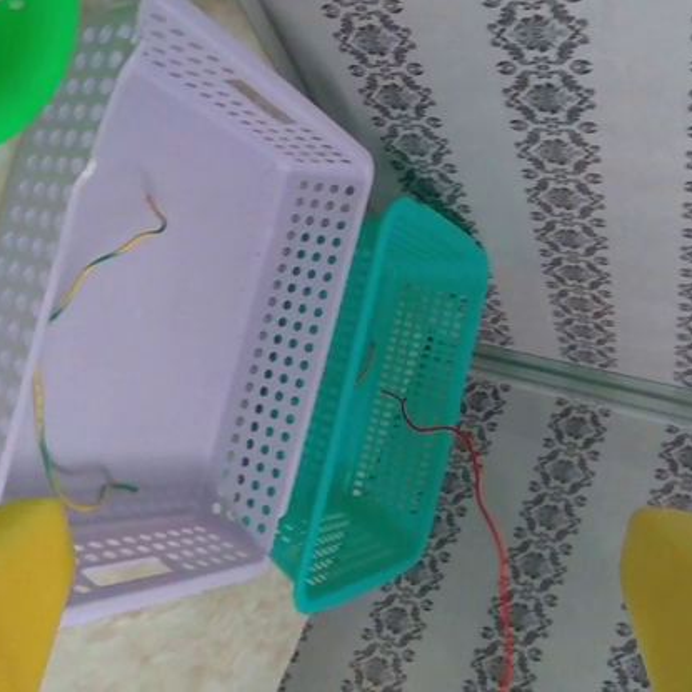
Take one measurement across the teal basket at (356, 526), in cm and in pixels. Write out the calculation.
Real size ≈ 35.8 cm
Edge pixels: (333, 606), (441, 217)
Size in pixels = √((441 - 333)² + (606 - 217)²) = 404 px
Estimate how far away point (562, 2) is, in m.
0.431
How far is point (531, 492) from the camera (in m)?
0.813
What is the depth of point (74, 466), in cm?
43.5
